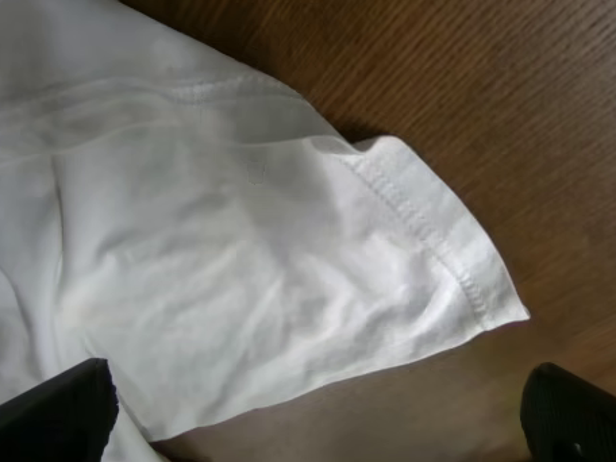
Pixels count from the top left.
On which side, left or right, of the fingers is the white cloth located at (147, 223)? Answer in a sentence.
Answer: In the photo, the white cloth located at (147, 223) is found to the left of the gripper.
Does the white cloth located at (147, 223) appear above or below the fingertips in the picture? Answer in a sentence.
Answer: In the picture, the white cloth located at (147, 223) is above the fingertips.
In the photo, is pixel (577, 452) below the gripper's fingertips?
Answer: Yes.
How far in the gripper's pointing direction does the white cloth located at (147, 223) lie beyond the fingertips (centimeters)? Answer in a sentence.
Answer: Depth-wise, along the approach, the white cloth located at (147, 223) lies in front of the fingers by 9 cm.
